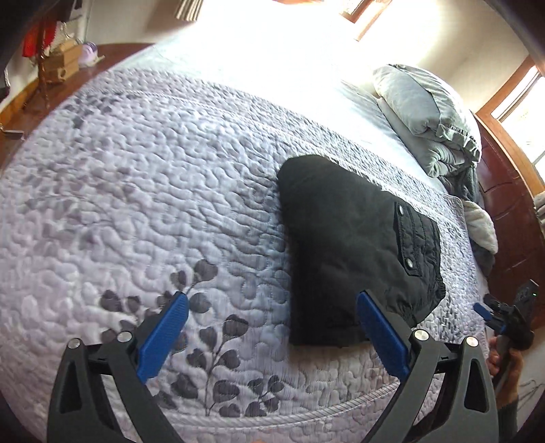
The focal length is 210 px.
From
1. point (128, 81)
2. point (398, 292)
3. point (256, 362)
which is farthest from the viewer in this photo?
point (128, 81)

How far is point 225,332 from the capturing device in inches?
8.18

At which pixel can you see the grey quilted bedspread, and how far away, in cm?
(143, 204), 24.5 cm

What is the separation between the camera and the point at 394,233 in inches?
11.27

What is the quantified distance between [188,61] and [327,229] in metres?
0.783

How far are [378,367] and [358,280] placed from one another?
7.15 inches

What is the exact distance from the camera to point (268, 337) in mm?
221

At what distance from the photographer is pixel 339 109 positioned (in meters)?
0.730

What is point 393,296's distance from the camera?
0.231 metres

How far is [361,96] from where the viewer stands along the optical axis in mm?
1006

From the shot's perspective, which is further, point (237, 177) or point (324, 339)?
point (237, 177)

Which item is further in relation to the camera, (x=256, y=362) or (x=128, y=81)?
(x=128, y=81)

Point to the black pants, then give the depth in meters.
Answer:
(354,245), 0.253 meters

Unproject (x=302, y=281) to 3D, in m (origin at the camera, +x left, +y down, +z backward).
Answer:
(-0.037, 0.059, -0.239)

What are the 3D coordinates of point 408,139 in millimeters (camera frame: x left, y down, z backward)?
(-724, -483, -835)

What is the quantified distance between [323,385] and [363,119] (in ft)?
3.263

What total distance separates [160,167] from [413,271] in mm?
437

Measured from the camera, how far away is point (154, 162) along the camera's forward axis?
0.943ft

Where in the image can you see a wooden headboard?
[503,190]

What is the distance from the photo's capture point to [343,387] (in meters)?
0.220
